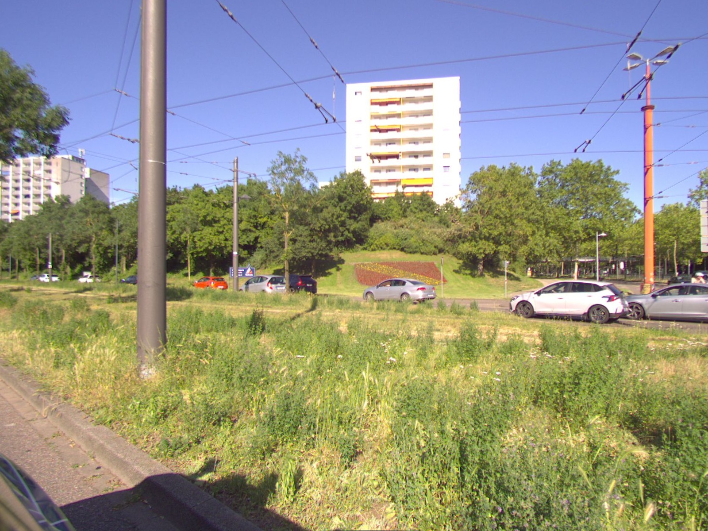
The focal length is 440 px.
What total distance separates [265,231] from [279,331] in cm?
4520

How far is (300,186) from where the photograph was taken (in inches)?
879

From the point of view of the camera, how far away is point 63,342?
23.8 ft

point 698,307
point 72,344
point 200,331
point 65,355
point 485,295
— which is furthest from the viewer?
point 485,295

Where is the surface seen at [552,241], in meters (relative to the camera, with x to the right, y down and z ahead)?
(30.67, -3.60, 66.67)

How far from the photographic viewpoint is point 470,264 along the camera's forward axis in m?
49.8

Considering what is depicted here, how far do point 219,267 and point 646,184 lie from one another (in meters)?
48.3

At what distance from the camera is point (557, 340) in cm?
751

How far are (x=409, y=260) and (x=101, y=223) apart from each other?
103 ft

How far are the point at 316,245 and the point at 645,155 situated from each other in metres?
28.0

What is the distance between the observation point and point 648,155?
2179cm

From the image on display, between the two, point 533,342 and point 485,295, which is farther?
point 485,295

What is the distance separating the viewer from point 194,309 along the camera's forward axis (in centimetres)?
1119

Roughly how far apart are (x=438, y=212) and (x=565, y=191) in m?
24.1

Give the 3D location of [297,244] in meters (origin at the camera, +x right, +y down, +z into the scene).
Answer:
(-5.28, -1.96, 41.55)

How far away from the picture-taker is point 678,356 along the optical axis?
25.3 feet

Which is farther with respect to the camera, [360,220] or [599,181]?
[599,181]

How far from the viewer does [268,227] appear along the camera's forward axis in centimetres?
5573

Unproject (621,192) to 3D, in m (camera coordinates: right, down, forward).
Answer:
(42.73, -11.37, 68.83)

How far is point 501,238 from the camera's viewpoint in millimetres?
44248

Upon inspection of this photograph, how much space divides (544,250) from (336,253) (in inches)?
1510

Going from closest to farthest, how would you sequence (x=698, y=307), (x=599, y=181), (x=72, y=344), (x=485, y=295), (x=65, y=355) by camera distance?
(x=72, y=344), (x=65, y=355), (x=698, y=307), (x=485, y=295), (x=599, y=181)

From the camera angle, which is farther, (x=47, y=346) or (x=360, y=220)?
(x=360, y=220)
